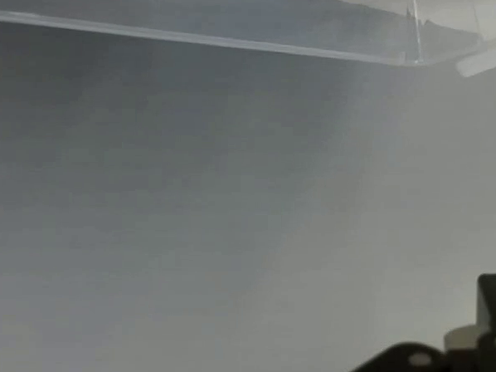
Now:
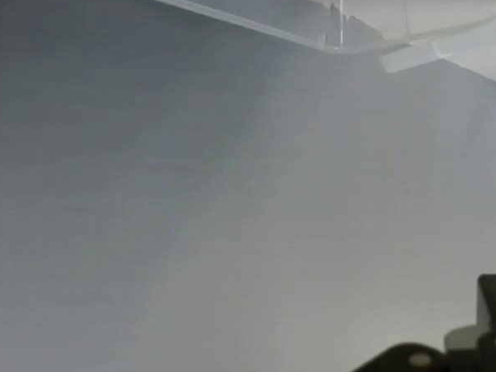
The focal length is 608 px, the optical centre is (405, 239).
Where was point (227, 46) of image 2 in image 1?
[316, 70]
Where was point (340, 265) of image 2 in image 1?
[435, 254]
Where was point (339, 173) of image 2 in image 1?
[426, 170]
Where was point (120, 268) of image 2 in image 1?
[251, 278]
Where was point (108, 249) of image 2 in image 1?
[239, 263]
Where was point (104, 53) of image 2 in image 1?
[218, 94]
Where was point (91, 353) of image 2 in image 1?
[236, 352]
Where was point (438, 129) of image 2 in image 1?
out of view
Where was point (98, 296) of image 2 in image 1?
[236, 304]
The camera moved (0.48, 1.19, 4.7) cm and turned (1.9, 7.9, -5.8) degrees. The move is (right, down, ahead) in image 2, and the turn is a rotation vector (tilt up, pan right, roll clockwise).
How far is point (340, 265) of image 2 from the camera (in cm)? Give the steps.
Match in image 1: (435, 254)
Lens distortion: small
Corrected for the turn = (435, 254) rotated by (-1.9, -7.9, 5.8) degrees = (348, 273)
Shift in x = 348 - 340 = 8 px, too small to triangulate
Depth by eye ≈ 65.2 cm
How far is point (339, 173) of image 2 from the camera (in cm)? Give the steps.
Match in image 1: (426, 170)
Lens distortion: small
Corrected for the turn = (426, 170) rotated by (-1.9, -7.9, 5.8) degrees = (348, 188)
Shift in y = 188 - 173 = 15 px
Pixels from centre = 188 - 239 = -51 px
Depth = (focal length * move down - pixels from centre * move ahead) / shift = (608 * 1.19 - (-51) * 4.7) / 15 = (723.52 - (-239.7)) / 15 = 963.22 / 15 = 64.2 cm
